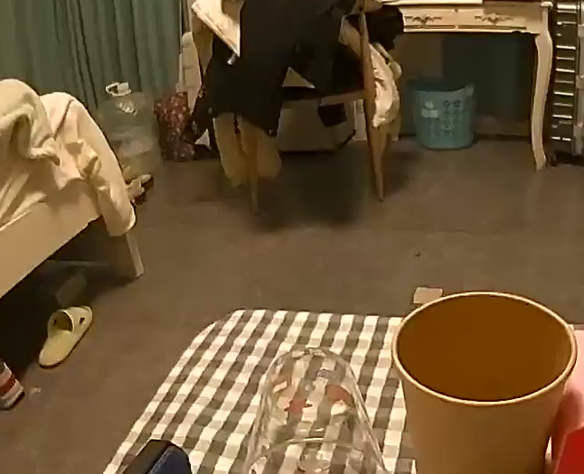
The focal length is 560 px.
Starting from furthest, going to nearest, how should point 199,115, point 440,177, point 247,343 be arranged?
point 440,177, point 199,115, point 247,343

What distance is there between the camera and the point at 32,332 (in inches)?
57.85

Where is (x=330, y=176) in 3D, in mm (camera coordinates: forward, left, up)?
(2260, -152, 246)

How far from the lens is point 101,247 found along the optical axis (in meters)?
1.673

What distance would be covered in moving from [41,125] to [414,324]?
125.2cm

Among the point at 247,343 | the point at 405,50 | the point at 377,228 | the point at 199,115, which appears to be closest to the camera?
the point at 247,343

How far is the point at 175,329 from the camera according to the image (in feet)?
4.581

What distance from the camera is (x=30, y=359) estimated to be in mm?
1351

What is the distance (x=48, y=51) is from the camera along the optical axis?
3124 mm

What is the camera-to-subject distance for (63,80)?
10.765ft

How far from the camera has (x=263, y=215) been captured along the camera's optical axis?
6.546 feet

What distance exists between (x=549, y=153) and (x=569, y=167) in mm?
108

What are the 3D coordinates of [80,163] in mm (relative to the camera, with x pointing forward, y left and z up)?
(1405, 570, 199)

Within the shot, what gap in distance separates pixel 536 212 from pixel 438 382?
1.653 metres

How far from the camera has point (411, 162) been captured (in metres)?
2.314

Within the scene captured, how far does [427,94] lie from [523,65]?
1.507 ft

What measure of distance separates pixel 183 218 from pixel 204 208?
99mm

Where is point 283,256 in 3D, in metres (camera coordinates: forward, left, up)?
(1.686, 0.026, -0.060)

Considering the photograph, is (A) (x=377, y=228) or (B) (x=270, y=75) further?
(A) (x=377, y=228)

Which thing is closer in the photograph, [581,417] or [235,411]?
[581,417]

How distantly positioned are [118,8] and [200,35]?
5.292 feet

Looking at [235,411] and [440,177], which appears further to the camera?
[440,177]

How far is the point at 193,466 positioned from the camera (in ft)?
1.003
